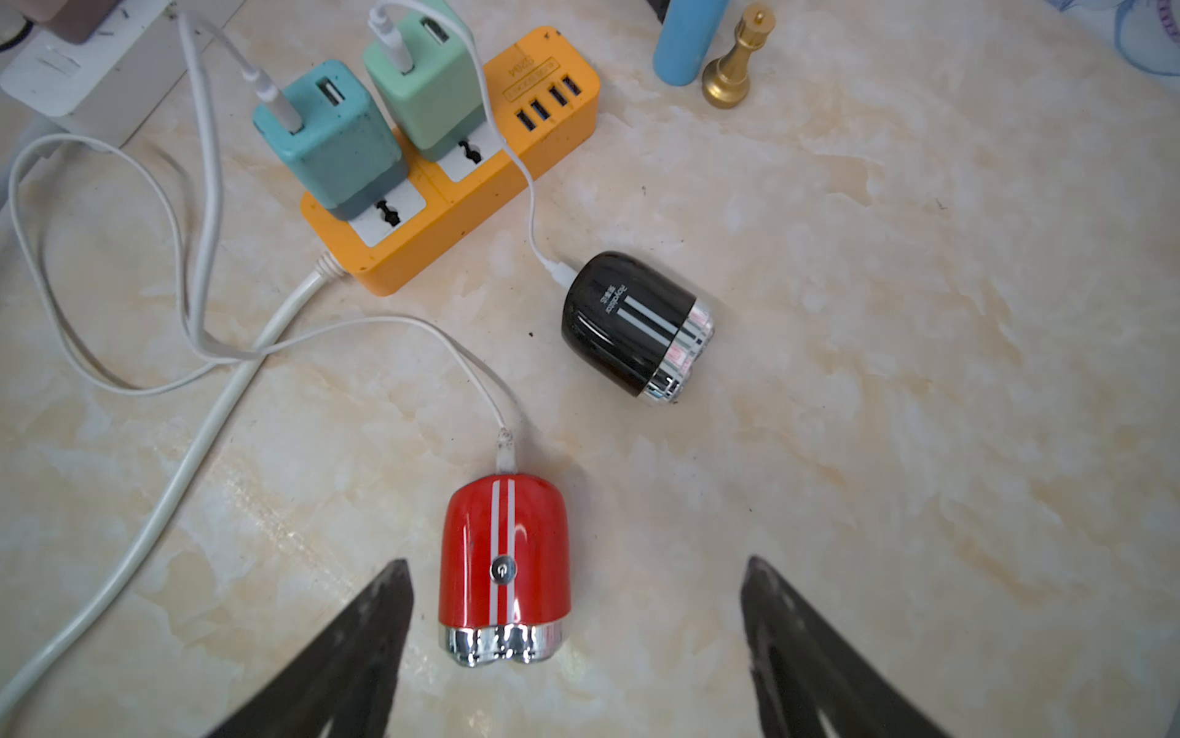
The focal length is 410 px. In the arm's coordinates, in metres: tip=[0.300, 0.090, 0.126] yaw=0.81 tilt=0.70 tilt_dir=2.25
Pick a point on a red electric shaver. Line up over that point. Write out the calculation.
Red electric shaver: at (505, 557)
Spot straight below the gripper: (557, 526)
Error right in the picture ≈ -0.021 m
Error up in the picture ≈ -0.011 m
Picture right, in the arm's axes = (cos(yaw), sin(yaw)) = (cos(0.81), sin(0.81)) = (0.689, 0.724)
Picture up, in the arm's axes = (-sin(yaw), cos(yaw)) = (-0.724, 0.689)
Move = error right × picture right + error up × picture up = -0.021 × (0.689, 0.724) + (-0.011) × (-0.724, 0.689) = (-0.007, -0.023) m
Goal = tip + move = (0.300, 0.090) + (-0.007, -0.023) = (0.293, 0.067) m
Distance to move = √((-0.007)² + (-0.023)²) = 0.024 m
Lined up to begin with (within 0.02 m)? 0.024 ≥ 0.02, so no
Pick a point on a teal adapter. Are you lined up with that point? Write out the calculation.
Teal adapter: at (326, 139)
Spot straight below the gripper: (557, 526)
Error right in the picture ≈ -0.092 m
Error up in the picture ≈ 0.135 m
Picture right, in the arm's axes = (cos(yaw), sin(yaw)) = (cos(0.81), sin(0.81)) = (0.689, 0.724)
Picture up, in the arm's axes = (-sin(yaw), cos(yaw)) = (-0.724, 0.689)
Move = error right × picture right + error up × picture up = -0.092 × (0.689, 0.724) + 0.135 × (-0.724, 0.689) = (-0.161, 0.026) m
Goal = tip + move = (0.300, 0.090) + (-0.161, 0.026) = (0.139, 0.116) m
Distance to move = √((-0.161)² + 0.026²) = 0.163 m
Lined up (within 0.02 m)? 0.163 ≥ 0.02, so no
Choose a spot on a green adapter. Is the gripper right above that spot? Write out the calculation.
Green adapter: at (428, 82)
Spot straight below the gripper: (557, 526)
Error right in the picture ≈ -0.057 m
Error up in the picture ≈ 0.161 m
Picture right, in the arm's axes = (cos(yaw), sin(yaw)) = (cos(0.81), sin(0.81)) = (0.689, 0.724)
Picture up, in the arm's axes = (-sin(yaw), cos(yaw)) = (-0.724, 0.689)
Move = error right × picture right + error up × picture up = -0.057 × (0.689, 0.724) + 0.161 × (-0.724, 0.689) = (-0.156, 0.070) m
Goal = tip + move = (0.300, 0.090) + (-0.156, 0.070) = (0.144, 0.160) m
Distance to move = √((-0.156)² + 0.070²) = 0.171 m
Lined up (within 0.02 m)? 0.171 ≥ 0.02, so no
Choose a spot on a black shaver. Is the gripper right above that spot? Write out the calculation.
Black shaver: at (629, 320)
Spot straight below the gripper: (557, 526)
Error right in the picture ≈ 0.033 m
Error up in the picture ≈ 0.086 m
Picture right, in the arm's axes = (cos(yaw), sin(yaw)) = (cos(0.81), sin(0.81)) = (0.689, 0.724)
Picture up, in the arm's axes = (-sin(yaw), cos(yaw)) = (-0.724, 0.689)
Move = error right × picture right + error up × picture up = 0.033 × (0.689, 0.724) + 0.086 × (-0.724, 0.689) = (-0.040, 0.083) m
Goal = tip + move = (0.300, 0.090) + (-0.040, 0.083) = (0.260, 0.173) m
Distance to move = √((-0.040)² + 0.083²) = 0.092 m
Lined up (within 0.02 m)? 0.092 ≥ 0.02, so no
